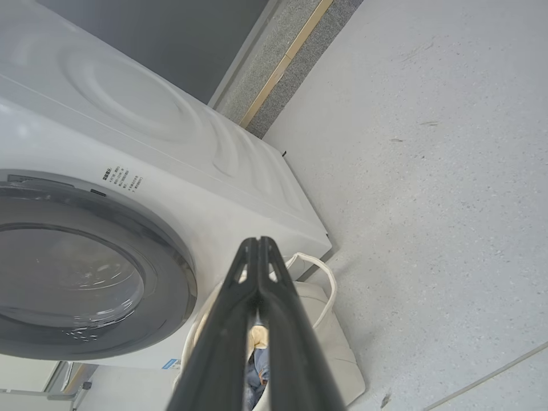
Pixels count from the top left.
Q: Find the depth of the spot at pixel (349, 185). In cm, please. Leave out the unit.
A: 68.6
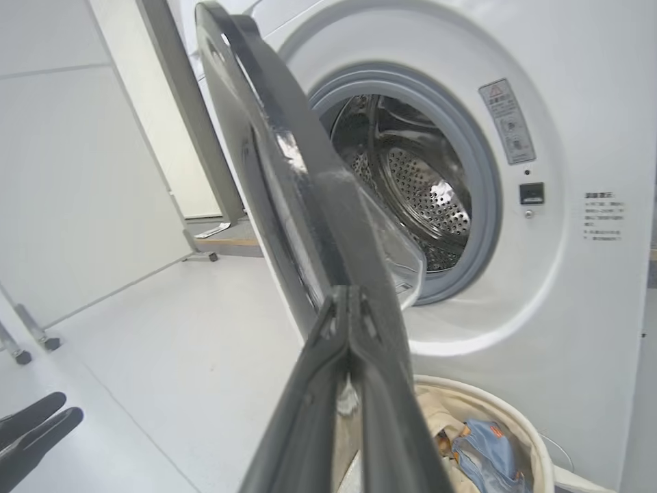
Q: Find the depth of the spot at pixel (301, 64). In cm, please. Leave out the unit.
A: 43.3
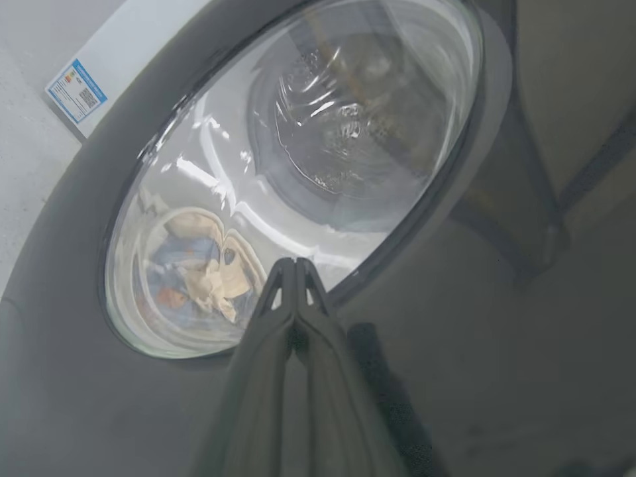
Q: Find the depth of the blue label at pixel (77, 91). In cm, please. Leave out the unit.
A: 48.4
